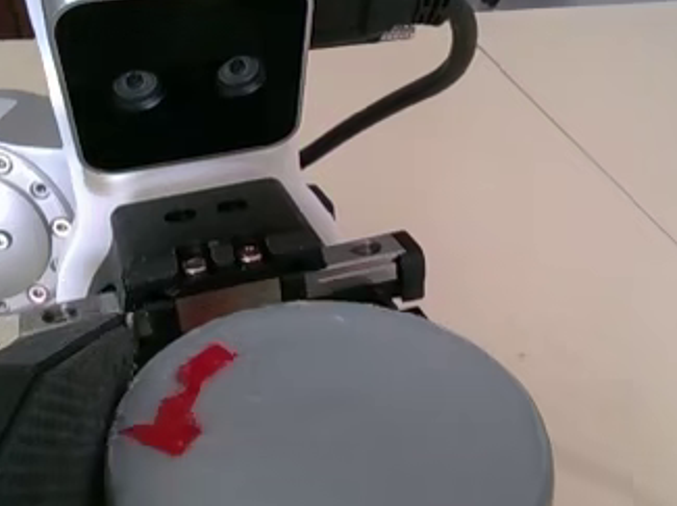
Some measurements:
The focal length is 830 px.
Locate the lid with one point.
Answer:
(326, 467)
